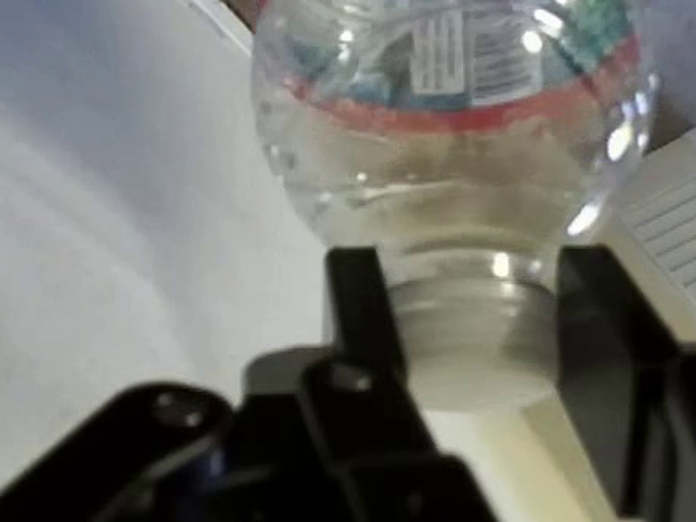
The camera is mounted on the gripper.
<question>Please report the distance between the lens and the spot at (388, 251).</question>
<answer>Roughly 17.3 centimetres</answer>
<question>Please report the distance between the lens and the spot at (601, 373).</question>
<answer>Roughly 15.2 centimetres</answer>
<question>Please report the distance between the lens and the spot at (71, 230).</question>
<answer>Roughly 55.6 centimetres</answer>
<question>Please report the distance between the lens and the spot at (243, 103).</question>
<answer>Roughly 119.5 centimetres</answer>
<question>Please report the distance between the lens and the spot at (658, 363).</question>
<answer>Roughly 13.8 centimetres</answer>
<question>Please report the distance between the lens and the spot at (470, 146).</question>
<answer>Roughly 17.0 centimetres</answer>
